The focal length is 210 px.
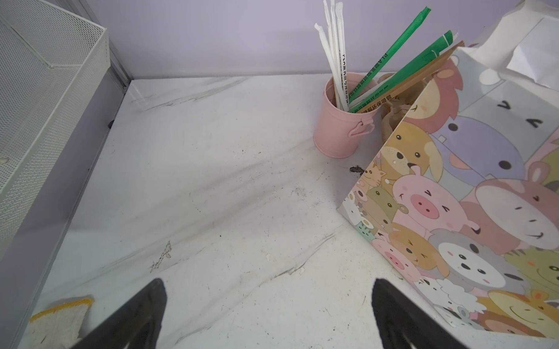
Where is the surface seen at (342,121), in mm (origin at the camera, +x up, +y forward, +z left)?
(80, 339, -101)

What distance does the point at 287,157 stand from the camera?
418 mm

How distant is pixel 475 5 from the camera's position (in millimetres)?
461

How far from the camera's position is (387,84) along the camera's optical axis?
0.31 m

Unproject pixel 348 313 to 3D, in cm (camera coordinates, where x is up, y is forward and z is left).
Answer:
(-18.4, 29.8, -9.7)

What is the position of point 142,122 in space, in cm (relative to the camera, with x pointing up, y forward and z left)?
(10.9, 45.1, 30.7)

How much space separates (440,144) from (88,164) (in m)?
0.56

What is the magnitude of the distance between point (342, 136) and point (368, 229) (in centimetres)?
15.1

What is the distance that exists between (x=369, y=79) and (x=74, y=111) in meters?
0.43

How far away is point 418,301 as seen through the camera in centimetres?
30.7

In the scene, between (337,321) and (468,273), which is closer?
(468,273)

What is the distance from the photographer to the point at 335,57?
0.34 meters

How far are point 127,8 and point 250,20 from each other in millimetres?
259

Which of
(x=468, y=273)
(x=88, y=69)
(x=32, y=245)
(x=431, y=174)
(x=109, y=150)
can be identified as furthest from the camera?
(x=109, y=150)

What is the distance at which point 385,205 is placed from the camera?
0.833 ft

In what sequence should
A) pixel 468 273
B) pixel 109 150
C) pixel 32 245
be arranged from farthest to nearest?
pixel 109 150, pixel 32 245, pixel 468 273

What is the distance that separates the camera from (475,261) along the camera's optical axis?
196 mm

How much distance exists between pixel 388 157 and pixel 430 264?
0.438ft

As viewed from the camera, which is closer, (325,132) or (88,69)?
(88,69)

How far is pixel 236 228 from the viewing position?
1.144ft

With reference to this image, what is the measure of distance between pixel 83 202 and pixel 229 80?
1.283ft

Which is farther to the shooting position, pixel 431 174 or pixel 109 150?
pixel 109 150

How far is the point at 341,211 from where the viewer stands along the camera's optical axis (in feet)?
1.18
